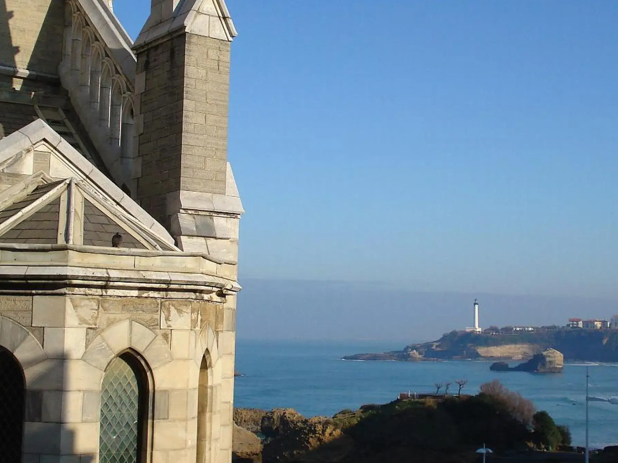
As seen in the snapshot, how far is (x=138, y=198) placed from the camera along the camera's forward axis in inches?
584

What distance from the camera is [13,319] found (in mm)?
10733

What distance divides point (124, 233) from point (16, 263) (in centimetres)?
159

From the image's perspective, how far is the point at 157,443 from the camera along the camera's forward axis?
36.7 feet

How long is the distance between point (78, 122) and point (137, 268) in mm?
6465

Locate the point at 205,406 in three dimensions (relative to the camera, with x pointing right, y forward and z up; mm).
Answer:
(-1301, 12619, -2209)

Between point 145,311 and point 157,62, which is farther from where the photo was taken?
point 157,62

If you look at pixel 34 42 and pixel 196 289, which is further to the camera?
pixel 34 42

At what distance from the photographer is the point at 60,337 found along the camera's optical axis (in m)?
10.6

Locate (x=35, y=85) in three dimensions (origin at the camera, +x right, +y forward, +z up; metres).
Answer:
(-4.72, 17.31, 2.52)

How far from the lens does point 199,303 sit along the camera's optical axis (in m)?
11.7

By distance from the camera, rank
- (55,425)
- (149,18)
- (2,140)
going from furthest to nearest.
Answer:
(149,18)
(2,140)
(55,425)

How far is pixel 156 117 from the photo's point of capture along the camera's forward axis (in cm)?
1450

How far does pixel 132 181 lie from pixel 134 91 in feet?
4.49

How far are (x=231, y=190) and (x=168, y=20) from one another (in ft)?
8.59

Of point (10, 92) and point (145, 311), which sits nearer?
point (145, 311)

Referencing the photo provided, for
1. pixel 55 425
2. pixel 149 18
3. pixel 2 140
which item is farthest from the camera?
pixel 149 18

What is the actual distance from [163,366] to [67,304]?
132 cm

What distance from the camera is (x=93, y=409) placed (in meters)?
10.8

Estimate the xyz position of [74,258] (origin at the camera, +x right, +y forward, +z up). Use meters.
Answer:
(-2.50, 10.70, -0.29)

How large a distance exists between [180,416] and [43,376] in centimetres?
161

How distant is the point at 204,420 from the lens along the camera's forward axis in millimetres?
12567

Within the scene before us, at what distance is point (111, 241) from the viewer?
464 inches
